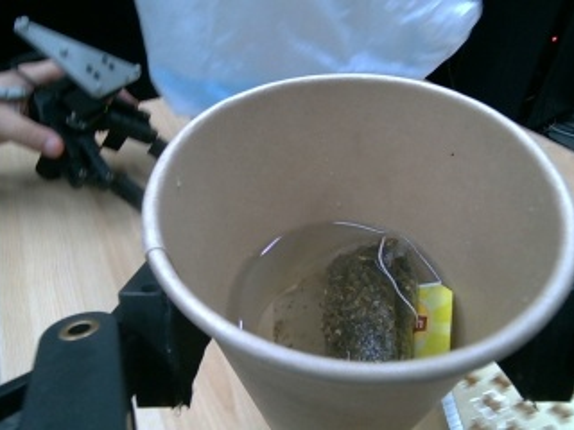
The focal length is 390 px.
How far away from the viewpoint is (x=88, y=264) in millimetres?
336

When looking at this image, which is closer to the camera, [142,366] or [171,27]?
[142,366]

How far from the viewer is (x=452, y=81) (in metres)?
1.676

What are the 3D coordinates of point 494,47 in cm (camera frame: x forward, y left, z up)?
(152.7, -83.9, 67.9)

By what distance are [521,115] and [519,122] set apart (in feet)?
0.102

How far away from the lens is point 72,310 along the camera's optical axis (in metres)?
0.300

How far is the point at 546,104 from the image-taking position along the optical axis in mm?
1605

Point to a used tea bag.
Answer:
(366, 310)

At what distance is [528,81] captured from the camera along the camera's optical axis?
1.503 metres

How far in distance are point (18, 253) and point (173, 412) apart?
8.30 inches

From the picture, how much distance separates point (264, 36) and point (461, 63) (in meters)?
1.704

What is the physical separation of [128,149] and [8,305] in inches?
8.69

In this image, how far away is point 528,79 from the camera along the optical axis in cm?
150.1

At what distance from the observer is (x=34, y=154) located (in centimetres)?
46.1

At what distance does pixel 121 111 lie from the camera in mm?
396

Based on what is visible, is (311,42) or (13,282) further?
(13,282)

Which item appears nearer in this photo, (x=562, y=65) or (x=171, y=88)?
(x=171, y=88)

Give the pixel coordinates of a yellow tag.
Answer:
(433, 318)

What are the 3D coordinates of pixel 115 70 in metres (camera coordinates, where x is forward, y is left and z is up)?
(0.341, 0.147, 0.124)

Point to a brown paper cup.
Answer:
[357, 242]
